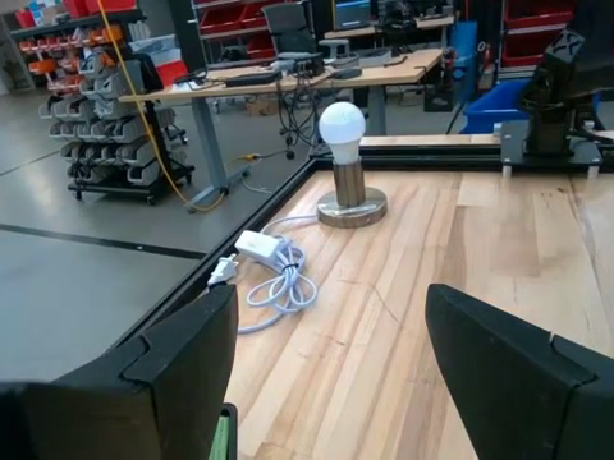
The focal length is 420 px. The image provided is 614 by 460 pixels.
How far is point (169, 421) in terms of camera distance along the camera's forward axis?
2.52 inches

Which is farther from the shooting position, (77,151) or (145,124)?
(77,151)

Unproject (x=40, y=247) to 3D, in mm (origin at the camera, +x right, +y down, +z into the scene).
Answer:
(-1729, 112, 2625)

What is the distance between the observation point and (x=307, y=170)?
72.4 cm

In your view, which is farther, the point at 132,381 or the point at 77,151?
the point at 77,151

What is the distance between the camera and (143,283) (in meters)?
2.071

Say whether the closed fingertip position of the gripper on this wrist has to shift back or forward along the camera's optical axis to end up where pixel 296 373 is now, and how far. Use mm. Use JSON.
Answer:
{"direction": "forward", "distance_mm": 236}

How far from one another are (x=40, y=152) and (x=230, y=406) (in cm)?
533.1

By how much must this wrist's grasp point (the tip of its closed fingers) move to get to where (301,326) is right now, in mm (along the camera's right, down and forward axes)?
(-13, 72, 287)

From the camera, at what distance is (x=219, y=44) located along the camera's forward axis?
4832 mm

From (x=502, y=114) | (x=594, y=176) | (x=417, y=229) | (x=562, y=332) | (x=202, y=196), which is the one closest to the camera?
(x=562, y=332)

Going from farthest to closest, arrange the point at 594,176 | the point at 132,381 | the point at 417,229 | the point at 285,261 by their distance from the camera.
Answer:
the point at 594,176, the point at 417,229, the point at 285,261, the point at 132,381

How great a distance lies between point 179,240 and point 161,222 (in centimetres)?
34.3

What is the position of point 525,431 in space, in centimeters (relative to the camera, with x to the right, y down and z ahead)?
(3.6, 3.4, 6.9)

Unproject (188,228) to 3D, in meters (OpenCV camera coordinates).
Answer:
(-0.735, -0.012, 2.555)

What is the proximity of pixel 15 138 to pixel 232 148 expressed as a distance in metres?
3.211

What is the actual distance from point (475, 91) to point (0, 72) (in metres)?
6.206

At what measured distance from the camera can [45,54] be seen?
2.742 metres

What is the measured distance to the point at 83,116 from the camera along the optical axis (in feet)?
9.201

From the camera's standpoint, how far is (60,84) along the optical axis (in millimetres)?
2799

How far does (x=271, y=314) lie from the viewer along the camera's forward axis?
1.362 ft

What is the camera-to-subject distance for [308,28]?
318.4cm

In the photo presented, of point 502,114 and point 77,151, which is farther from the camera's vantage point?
point 77,151

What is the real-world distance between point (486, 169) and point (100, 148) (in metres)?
2.965

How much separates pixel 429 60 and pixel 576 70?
1.600m

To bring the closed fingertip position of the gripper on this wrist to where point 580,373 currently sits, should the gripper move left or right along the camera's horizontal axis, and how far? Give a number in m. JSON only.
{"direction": "right", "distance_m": 0.033}

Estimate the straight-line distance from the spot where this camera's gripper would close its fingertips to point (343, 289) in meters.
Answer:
0.332
